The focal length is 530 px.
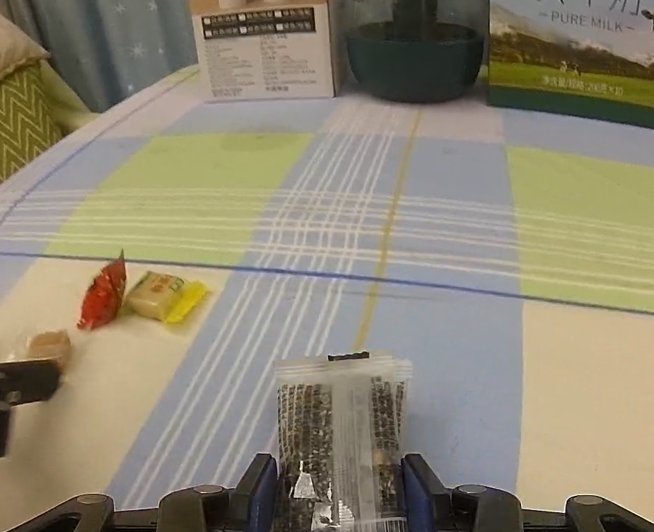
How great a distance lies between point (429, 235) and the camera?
0.29 metres

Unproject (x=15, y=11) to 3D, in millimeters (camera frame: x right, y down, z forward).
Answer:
(-821, -710, 1126)

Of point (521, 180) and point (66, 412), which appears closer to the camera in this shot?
point (66, 412)

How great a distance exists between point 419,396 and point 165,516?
137 mm

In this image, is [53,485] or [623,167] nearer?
[53,485]

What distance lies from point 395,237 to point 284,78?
0.27 m

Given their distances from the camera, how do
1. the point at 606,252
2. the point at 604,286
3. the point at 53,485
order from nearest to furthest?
the point at 53,485, the point at 604,286, the point at 606,252

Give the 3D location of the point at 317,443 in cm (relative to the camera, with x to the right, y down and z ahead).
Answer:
(-0.3, 4.7, 13.7)

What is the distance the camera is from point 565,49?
0.40m

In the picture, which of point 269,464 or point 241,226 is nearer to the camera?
point 269,464

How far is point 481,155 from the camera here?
14.34 inches

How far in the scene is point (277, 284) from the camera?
0.870ft

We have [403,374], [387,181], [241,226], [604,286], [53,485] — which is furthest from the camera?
[387,181]

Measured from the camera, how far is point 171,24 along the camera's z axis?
3.384 feet

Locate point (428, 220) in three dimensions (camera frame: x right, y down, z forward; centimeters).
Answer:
(5.7, -2.7, 30.0)

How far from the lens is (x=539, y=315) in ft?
0.76

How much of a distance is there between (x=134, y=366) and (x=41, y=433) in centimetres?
5.4

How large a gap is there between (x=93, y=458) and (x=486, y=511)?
16.6cm

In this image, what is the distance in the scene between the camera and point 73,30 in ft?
3.74

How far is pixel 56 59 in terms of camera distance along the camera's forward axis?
3.933ft

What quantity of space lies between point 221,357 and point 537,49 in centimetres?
36.7

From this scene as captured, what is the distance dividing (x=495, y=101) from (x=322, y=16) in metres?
0.17

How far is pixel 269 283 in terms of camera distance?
0.27 m
